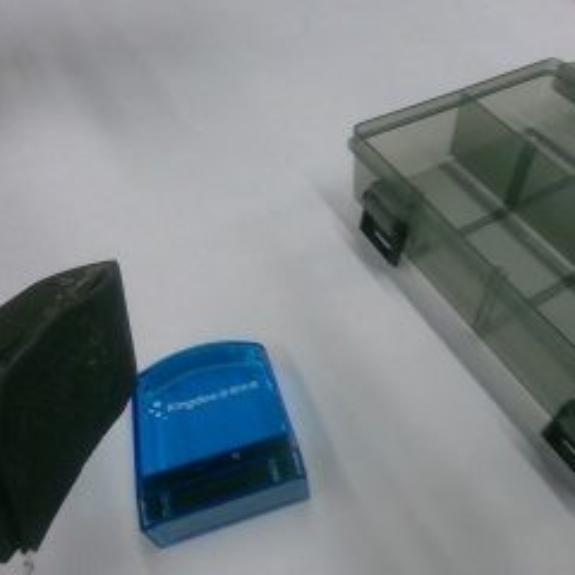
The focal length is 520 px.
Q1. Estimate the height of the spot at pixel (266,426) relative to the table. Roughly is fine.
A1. 0.02m

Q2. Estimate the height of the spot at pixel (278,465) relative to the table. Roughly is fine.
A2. 0.02m

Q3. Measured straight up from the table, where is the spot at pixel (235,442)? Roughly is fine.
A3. 0.02m

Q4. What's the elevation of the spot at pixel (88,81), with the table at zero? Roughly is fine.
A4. 0.00m

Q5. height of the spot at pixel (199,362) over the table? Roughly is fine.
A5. 0.02m

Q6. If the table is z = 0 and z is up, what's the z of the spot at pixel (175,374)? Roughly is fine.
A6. 0.02m

